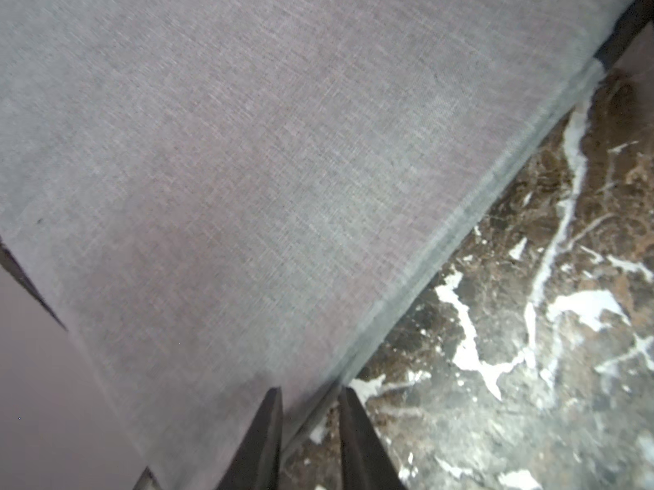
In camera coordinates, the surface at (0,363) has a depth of 6 inches.
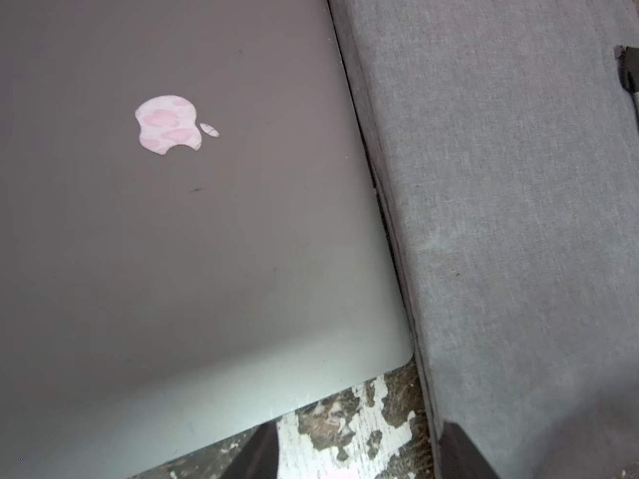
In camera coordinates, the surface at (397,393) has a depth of 8 inches.
